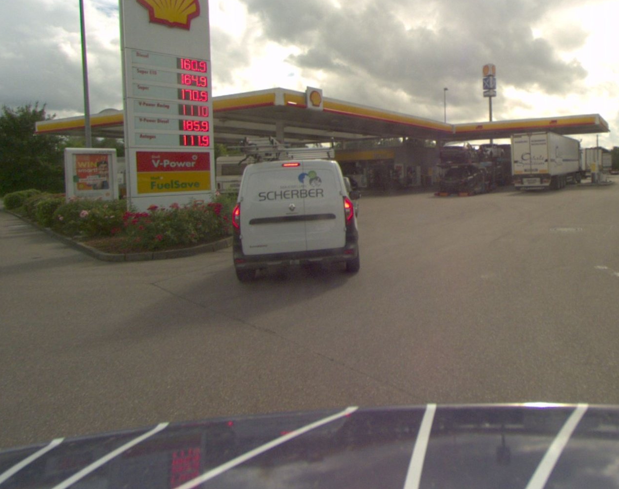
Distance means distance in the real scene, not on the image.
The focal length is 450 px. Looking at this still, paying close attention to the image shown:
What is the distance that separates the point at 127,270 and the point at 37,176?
173 ft

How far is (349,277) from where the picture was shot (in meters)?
7.02

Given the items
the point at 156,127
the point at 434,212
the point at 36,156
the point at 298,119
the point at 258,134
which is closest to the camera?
the point at 156,127

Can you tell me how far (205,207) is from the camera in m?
13.3

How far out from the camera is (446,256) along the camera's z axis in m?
8.34

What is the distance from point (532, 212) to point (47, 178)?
54893 mm

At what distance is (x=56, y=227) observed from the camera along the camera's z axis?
17.0 meters

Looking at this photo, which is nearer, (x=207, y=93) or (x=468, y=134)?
(x=207, y=93)

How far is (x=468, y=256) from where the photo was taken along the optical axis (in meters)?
8.27

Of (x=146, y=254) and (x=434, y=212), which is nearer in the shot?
(x=146, y=254)

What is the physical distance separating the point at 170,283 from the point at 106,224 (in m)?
6.05

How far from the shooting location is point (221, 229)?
11525 mm

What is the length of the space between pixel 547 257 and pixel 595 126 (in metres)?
34.7

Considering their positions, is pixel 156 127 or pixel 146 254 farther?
pixel 156 127

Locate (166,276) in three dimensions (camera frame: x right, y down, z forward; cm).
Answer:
(-241, 53, 932)

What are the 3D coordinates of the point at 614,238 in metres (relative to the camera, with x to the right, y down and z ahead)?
(6.78, -0.02, 8.74)

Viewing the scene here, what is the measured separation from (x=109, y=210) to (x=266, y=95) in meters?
10.2

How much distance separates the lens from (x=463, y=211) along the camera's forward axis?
16663 millimetres

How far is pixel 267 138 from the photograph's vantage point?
45.2 metres

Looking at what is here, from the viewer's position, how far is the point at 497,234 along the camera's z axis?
10515mm

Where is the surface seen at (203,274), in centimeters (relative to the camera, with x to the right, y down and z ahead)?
(-178, 51, 920)

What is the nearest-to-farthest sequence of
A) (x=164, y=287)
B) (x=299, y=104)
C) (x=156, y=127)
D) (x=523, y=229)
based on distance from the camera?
(x=164, y=287) → (x=523, y=229) → (x=156, y=127) → (x=299, y=104)

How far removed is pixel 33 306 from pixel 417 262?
18.7ft
